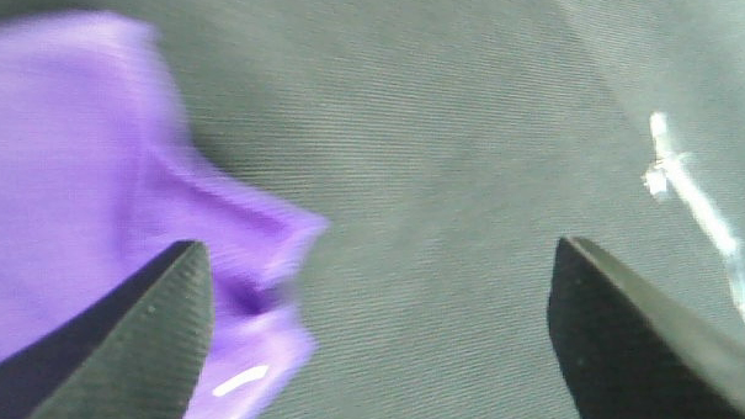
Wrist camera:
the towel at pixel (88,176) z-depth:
23 centimeters
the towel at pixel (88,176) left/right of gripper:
Left
